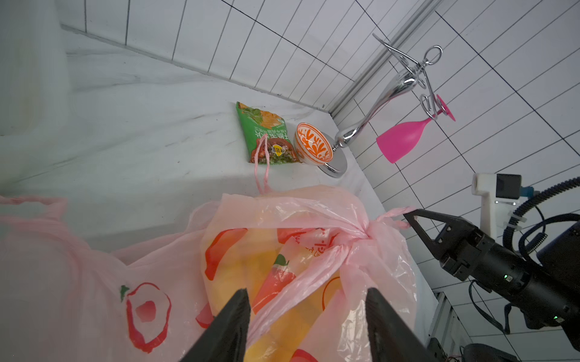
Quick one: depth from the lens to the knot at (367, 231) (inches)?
8.5in.

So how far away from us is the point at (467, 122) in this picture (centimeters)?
58.2cm.

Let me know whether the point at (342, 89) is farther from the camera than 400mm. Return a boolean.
True

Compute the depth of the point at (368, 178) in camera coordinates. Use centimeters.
79.2cm.

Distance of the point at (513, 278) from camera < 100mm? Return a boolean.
False

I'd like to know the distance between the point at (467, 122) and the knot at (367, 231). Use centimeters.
58.5cm.

